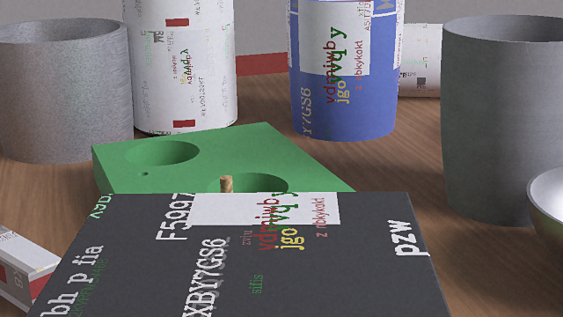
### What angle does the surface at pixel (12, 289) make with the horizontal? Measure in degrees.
90°

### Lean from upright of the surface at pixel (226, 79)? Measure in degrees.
0°

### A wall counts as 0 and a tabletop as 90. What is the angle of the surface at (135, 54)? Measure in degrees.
0°

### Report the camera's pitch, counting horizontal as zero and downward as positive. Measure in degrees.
20°

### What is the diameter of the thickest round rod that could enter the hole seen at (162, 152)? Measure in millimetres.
41 mm

